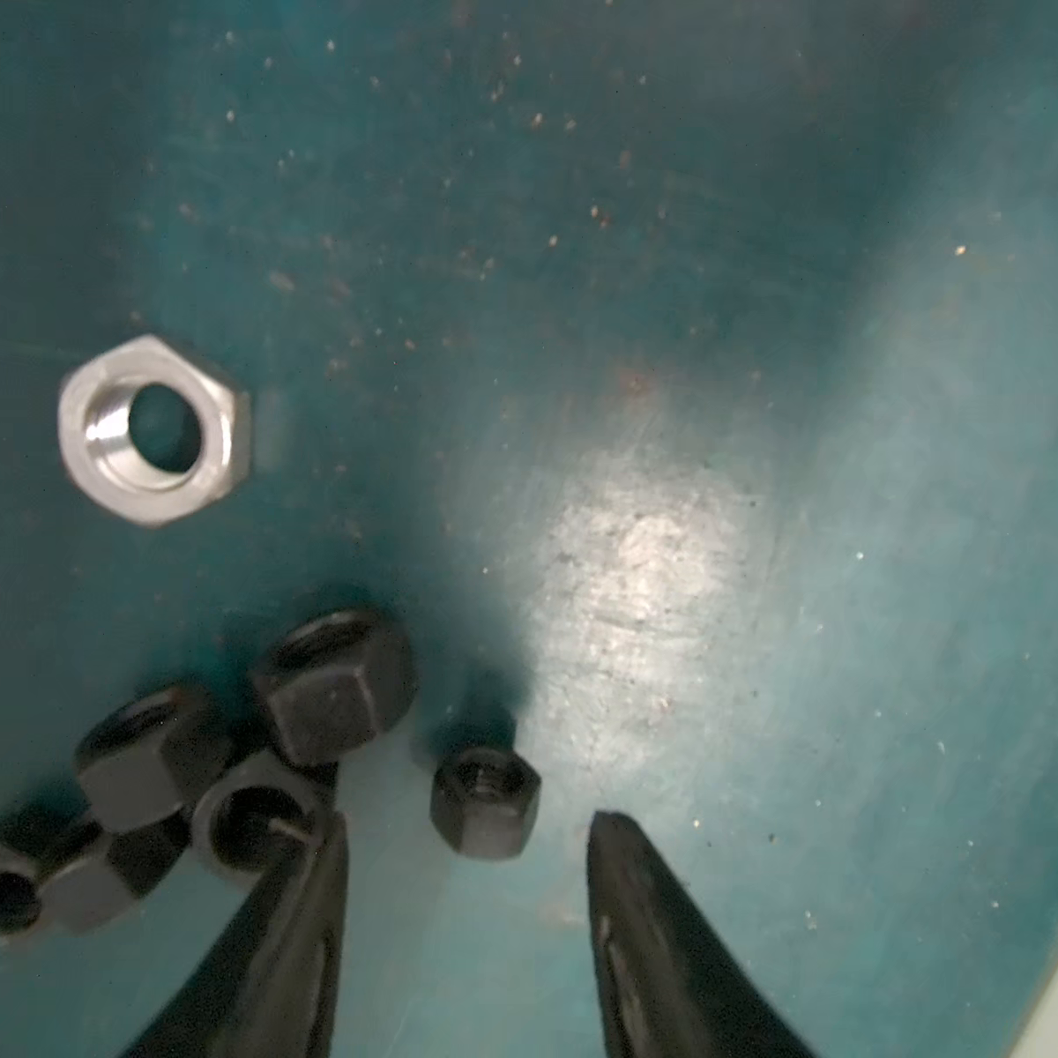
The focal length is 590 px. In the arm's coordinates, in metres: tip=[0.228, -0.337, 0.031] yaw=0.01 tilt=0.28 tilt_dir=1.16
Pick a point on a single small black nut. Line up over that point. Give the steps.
Single small black nut: at (483, 803)
Going straight down, the gripper lands at: (467, 828)
Offset right in the image ≈ 0.003 m
Offset up in the image ≈ 0.004 m
Image right, in the arm's axes = (cos(yaw), sin(yaw)) = (cos(0.01), sin(0.01)) = (1.000, 0.010)
Image up, in the arm's axes = (-sin(yaw), cos(yaw)) = (-0.010, 1.000)
Move = offset right × image right + offset up × image up = 0.003 × (1.000, 0.010) + 0.004 × (-0.010, 1.000) = (0.003, 0.004) m
New position = tip + move = (0.228, -0.337) + (0.003, 0.004) = (0.231, -0.333) m
Distance to move = √(0.003² + 0.004²) = 0.005 m
Already lined up (within 0.02 m)? 0.005 < 0.02, so yes
